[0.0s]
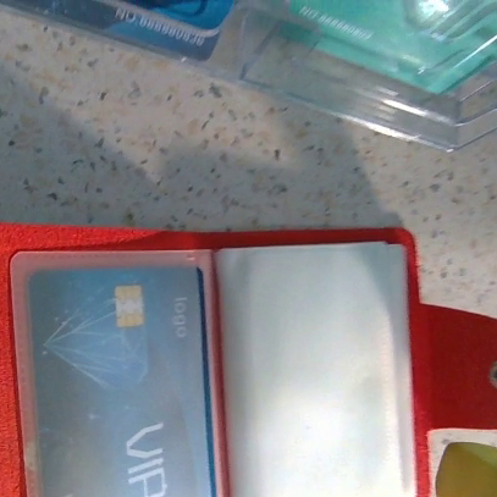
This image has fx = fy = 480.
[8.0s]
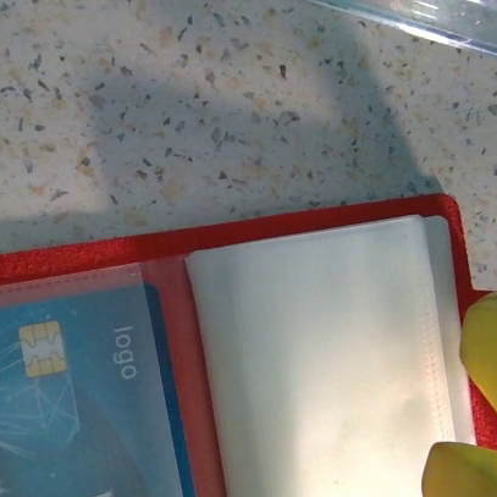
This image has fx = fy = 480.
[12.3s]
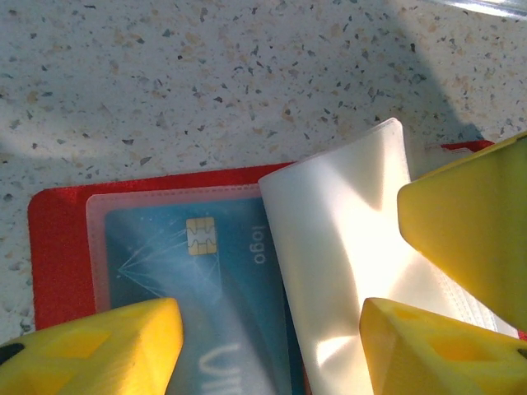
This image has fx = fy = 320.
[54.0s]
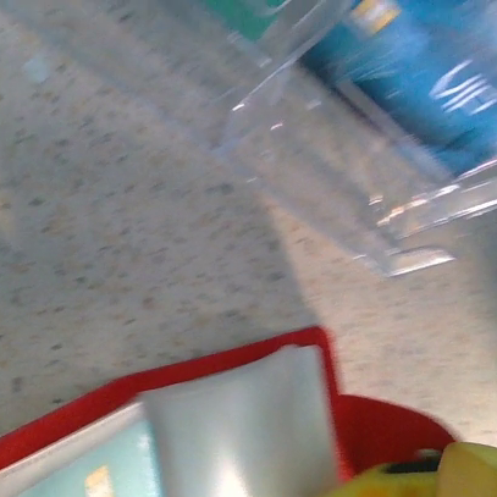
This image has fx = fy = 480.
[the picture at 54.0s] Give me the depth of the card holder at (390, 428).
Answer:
That's 182 mm.
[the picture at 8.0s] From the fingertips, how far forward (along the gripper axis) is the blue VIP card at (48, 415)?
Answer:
9 mm.
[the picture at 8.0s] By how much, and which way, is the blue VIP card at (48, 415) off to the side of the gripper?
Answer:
Close to 32 mm left.
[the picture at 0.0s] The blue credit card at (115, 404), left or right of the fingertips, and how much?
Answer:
My estimate is 22 mm left.
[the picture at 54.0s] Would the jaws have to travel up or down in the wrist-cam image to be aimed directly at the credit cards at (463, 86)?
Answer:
Head up to aim at the credit cards at (463, 86).
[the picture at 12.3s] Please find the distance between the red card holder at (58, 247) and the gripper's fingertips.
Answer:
roughly 63 mm
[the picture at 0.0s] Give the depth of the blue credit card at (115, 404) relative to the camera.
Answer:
About 124 mm from the camera.
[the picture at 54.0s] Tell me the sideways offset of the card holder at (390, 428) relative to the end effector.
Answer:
About 73 mm right, I think.
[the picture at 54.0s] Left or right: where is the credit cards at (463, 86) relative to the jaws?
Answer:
Right, I think.
